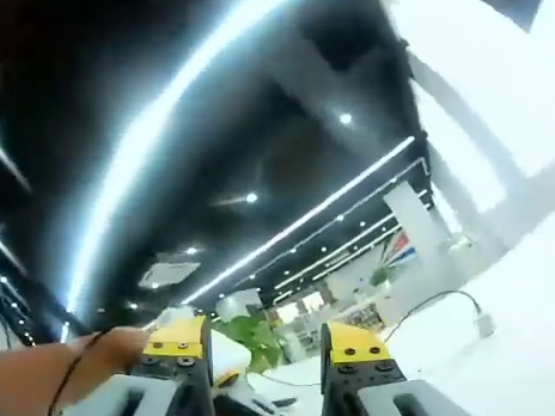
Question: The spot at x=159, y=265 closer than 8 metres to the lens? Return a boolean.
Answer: true

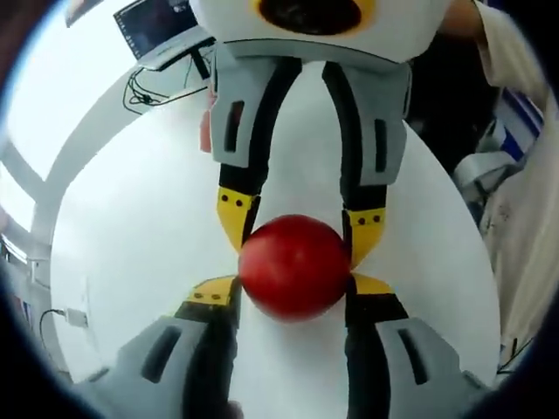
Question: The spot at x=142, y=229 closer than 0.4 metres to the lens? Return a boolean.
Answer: true

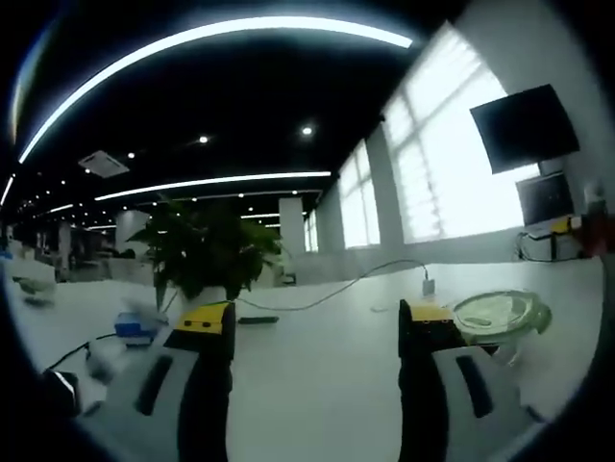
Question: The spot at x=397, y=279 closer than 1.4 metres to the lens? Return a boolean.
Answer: true

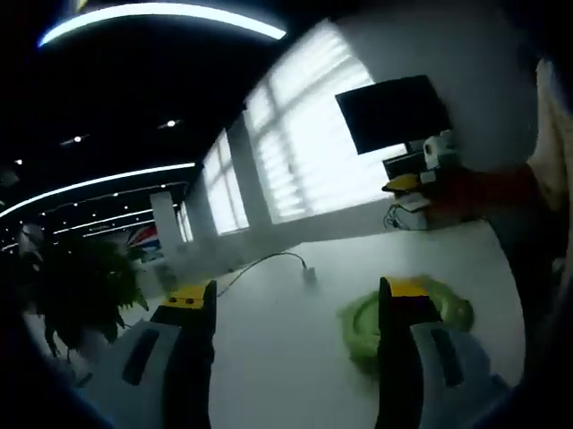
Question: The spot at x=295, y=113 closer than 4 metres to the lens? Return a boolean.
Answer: true

